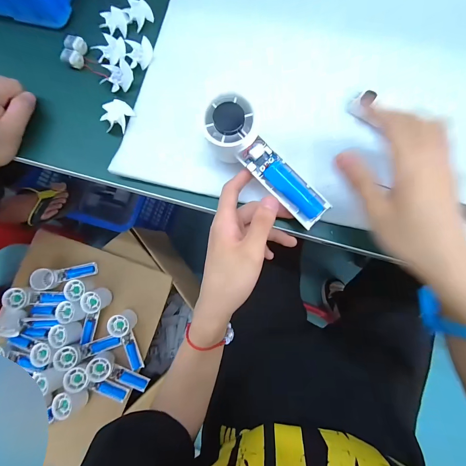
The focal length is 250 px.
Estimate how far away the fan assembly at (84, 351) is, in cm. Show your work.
Edge pixels: (53, 367), (118, 337)
Physical span: about 19.1 cm
Span in the image = sqrt((118 - 53)^2 + (367 - 337)^2) = 72 px
Distance from the camera = focal length * physical span / span in the image = 250 * 19.1 / 72 = 66.3 cm
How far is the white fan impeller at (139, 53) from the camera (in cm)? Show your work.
Edge pixels: (143, 36), (143, 70)
Physical span: about 4.4 cm
Span in the image = 70 - 36 = 34 px
Distance from the camera = focal length * physical span / span in the image = 250 * 4.4 / 34 = 32.4 cm
